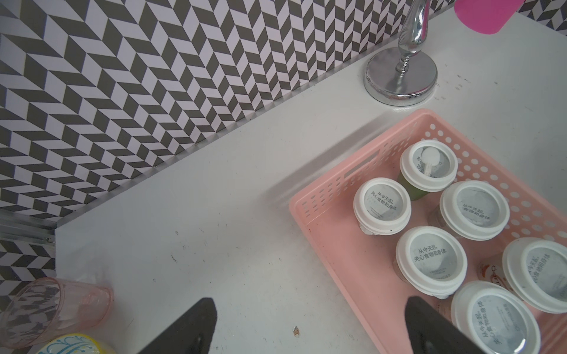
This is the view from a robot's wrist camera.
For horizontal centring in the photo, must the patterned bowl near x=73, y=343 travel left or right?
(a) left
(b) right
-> (b)
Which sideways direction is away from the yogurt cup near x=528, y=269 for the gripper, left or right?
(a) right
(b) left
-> (b)
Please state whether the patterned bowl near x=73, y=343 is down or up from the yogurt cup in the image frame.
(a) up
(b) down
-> (b)
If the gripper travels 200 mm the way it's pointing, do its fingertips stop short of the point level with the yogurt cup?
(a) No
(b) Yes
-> (a)
